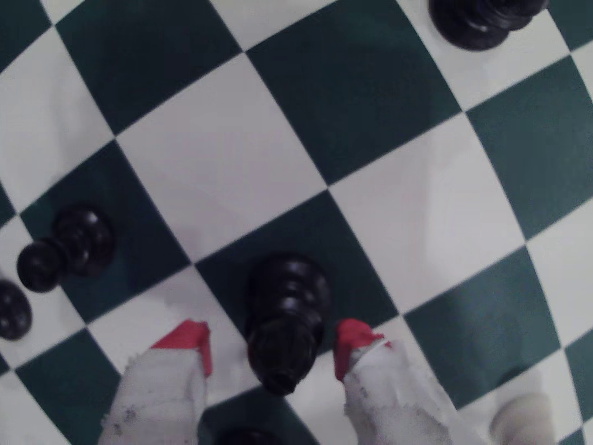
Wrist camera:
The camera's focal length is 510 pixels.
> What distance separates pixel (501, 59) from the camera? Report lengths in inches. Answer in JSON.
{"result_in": 4.3}
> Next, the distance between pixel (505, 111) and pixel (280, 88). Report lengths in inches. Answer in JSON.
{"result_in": 2.1}
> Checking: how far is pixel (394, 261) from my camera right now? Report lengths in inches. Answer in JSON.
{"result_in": 4.7}
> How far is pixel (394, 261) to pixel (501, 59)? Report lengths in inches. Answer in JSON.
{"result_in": 2.3}
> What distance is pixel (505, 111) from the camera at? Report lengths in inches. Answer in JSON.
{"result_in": 4.4}
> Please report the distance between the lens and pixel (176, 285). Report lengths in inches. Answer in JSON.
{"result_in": 4.9}
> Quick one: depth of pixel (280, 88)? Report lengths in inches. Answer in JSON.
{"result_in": 4.4}
